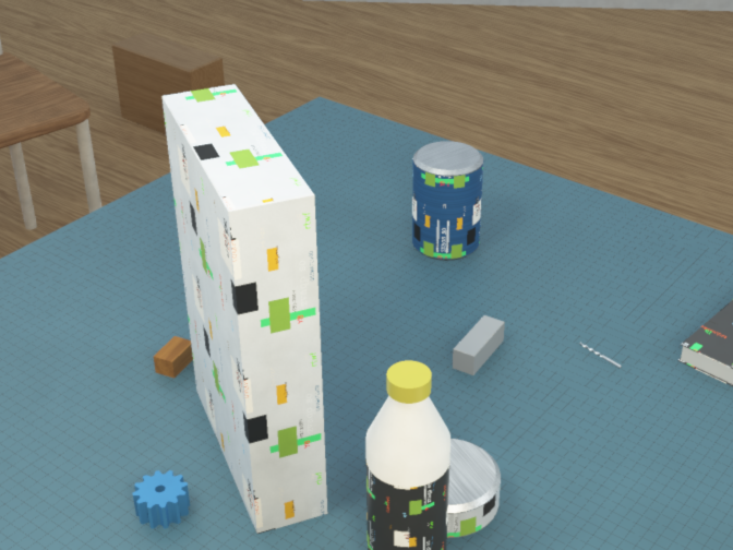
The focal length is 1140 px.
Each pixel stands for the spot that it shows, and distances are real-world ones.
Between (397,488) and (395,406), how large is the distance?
0.196 feet

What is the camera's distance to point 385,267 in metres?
1.21

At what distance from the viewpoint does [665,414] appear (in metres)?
1.01

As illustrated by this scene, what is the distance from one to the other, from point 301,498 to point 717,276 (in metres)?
0.55

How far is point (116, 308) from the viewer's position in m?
1.16

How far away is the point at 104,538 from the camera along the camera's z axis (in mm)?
893

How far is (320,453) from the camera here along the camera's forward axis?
87.3 centimetres

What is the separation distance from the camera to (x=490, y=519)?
893mm

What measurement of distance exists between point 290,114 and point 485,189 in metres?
0.32

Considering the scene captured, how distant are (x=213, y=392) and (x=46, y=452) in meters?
0.16

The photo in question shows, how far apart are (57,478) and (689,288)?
652mm

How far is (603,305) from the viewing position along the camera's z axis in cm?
115.1

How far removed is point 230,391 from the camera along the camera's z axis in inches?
34.24

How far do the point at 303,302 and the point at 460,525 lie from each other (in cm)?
22.5

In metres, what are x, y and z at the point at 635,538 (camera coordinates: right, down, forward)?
(0.210, 0.206, 0.883)

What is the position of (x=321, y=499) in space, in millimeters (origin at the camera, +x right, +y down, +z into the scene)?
(-36, 177, 899)

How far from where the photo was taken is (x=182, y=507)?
907mm

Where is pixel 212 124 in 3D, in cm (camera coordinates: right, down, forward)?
(-11.3, -11.0, 83.8)
